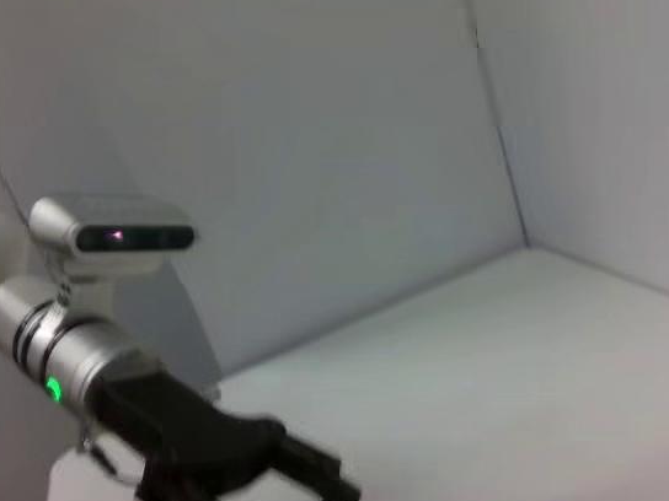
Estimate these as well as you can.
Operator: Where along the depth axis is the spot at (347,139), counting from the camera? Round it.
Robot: Its depth is about 81 cm.
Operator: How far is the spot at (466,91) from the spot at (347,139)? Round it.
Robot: That's roughly 14 cm.
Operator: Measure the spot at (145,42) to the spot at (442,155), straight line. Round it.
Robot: Around 34 cm, point to point.
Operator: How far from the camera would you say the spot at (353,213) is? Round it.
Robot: About 83 cm from the camera.
